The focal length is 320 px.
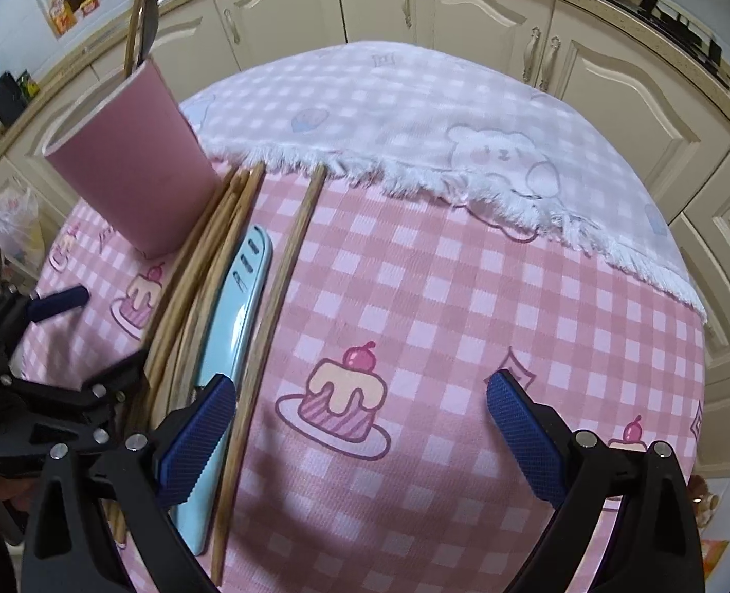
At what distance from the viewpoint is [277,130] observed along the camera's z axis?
21.4cm

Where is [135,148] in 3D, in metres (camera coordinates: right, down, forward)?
(-0.116, -0.073, 0.116)

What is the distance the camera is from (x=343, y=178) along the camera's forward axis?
0.620 ft

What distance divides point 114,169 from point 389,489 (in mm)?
203

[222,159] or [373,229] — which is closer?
[373,229]

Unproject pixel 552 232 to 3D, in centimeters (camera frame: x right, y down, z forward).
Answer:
(10.9, -3.7, 15.9)

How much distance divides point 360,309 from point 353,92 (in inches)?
7.45

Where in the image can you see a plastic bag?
[10, 221]

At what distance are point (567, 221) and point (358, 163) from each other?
0.132 metres

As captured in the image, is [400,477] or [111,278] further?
[111,278]

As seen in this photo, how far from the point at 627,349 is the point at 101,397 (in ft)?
0.886

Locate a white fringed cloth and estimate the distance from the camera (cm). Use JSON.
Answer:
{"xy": [462, 122], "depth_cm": 19.8}

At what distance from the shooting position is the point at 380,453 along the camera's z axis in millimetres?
128

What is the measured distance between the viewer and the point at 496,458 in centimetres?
12.1

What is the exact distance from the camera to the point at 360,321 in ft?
0.500

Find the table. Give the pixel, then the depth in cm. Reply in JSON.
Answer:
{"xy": [462, 288], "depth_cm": 15.4}

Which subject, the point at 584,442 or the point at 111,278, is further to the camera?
the point at 111,278

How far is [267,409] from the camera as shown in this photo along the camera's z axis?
0.460 ft

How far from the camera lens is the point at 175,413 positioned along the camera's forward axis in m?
0.080

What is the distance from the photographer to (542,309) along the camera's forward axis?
14.5 centimetres
